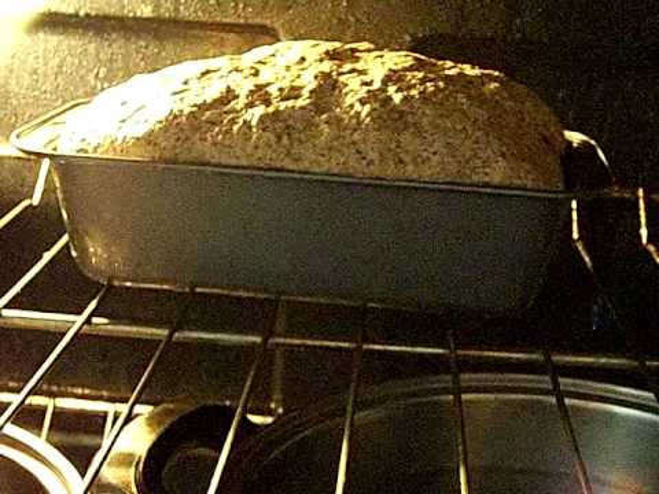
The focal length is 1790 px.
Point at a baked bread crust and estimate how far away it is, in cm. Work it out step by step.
Position in the image: (331, 118)
Edges: (76, 114), (562, 131)
Apparent size = sqrt((562 - 76)**2 + (131 - 114)**2) = 486 px
True size ~ 21.9 cm
Distance = focal length * true size / apparent size = 1790 * 21.9 / 486 = 80.7 cm
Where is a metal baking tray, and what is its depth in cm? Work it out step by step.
Position in the image: (299, 229)
Edges: (61, 205), (551, 254)
Apparent size = sqrt((551 - 61)**2 + (254 - 205)**2) = 492 px
True size ~ 22.1 cm
Distance = focal length * true size / apparent size = 1790 * 22.1 / 492 = 80.4 cm
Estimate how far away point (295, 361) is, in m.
0.998
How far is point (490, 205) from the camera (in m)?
0.786
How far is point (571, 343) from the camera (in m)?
0.973
